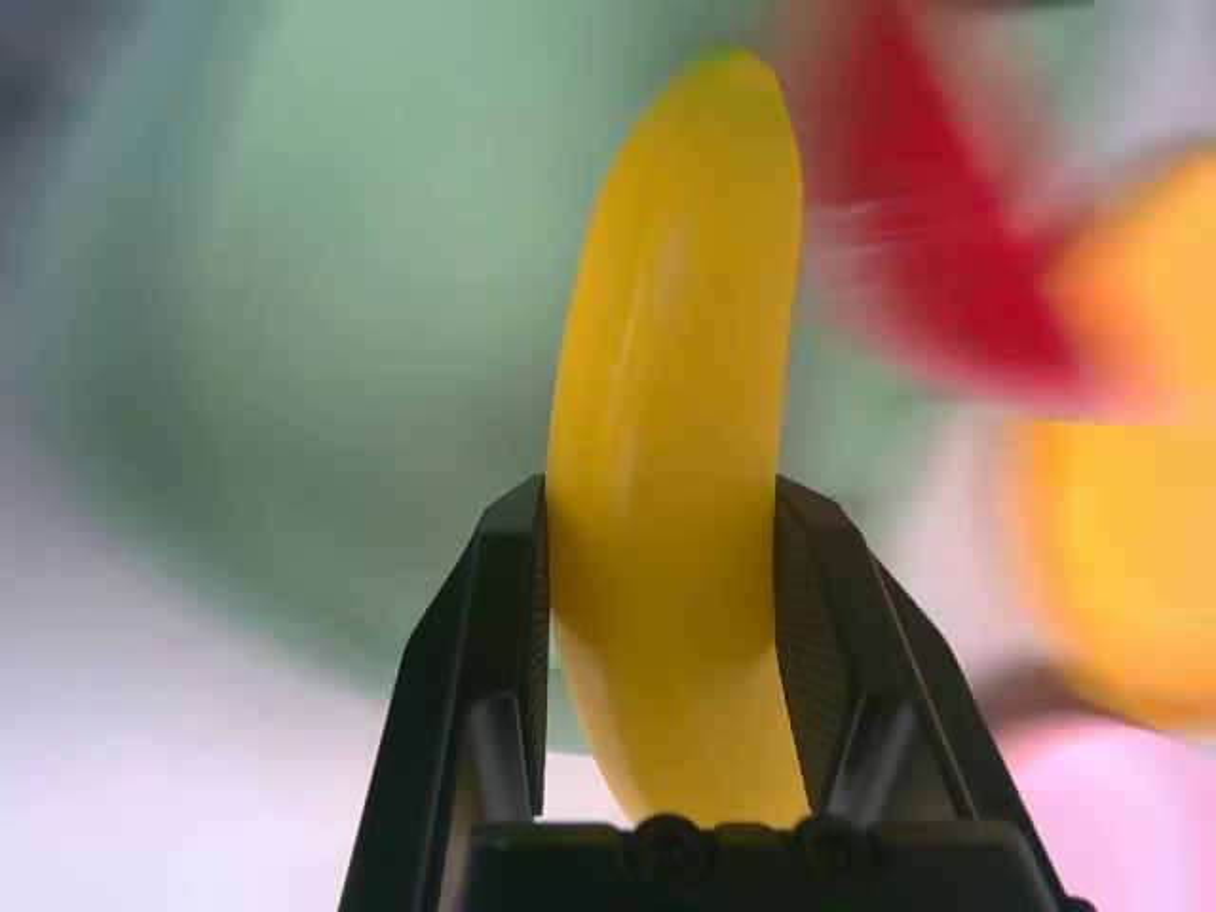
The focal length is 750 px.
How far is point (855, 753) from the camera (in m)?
0.083
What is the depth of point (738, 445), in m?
0.111
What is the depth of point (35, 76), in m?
0.158
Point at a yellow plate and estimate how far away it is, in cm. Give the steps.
Position in the image: (665, 432)
Endpoints: (549, 441), (777, 439)
Size in pixels = sqrt((777 - 549)**2 + (441 - 439)**2) = 228 px
True size ~ 3.5 cm
Depth = focal length * true size / size in pixels = 750 * 3.5 / 228 = 11.5 cm
